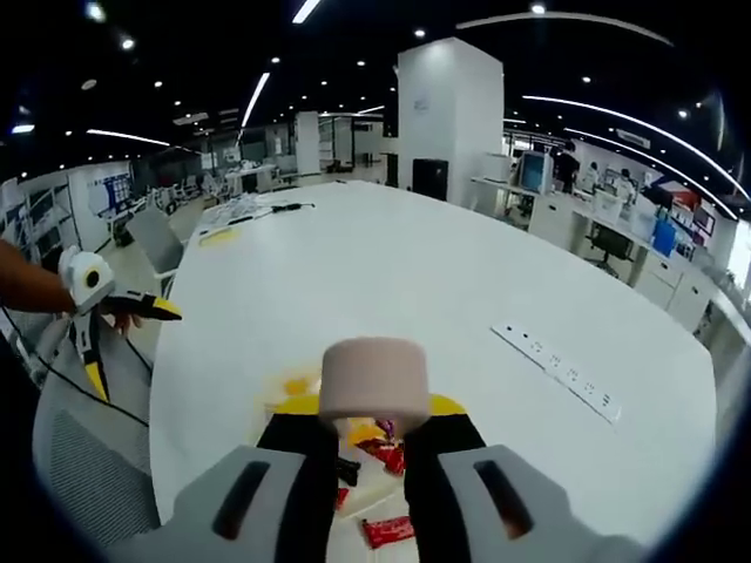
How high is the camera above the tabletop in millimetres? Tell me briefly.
The lens's height over the tabletop is 283 mm.
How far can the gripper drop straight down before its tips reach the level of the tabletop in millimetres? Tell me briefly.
The fingertips are 168 mm off the tabletop.
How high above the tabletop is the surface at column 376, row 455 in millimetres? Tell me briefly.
Relative to the tabletop, the height of the surface at column 376, row 455 is 24 mm.
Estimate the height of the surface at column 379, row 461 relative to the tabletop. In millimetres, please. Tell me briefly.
The surface at column 379, row 461 is 22 mm above the tabletop.
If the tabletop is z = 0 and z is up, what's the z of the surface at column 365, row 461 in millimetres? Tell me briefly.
The surface at column 365, row 461 is 23 mm above the tabletop.
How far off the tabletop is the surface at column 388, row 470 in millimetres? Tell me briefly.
Measured up from the tabletop, the surface at column 388, row 470 is at 16 mm.
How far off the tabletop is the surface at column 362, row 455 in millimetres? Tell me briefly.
Relative to the tabletop, the height of the surface at column 362, row 455 is 25 mm.
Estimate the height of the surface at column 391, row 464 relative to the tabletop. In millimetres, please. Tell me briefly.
Measured up from the tabletop, the surface at column 391, row 464 is at 20 mm.
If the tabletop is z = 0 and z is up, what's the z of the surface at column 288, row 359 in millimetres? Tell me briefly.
Measured up from the tabletop, the surface at column 288, row 359 is at 0 mm.
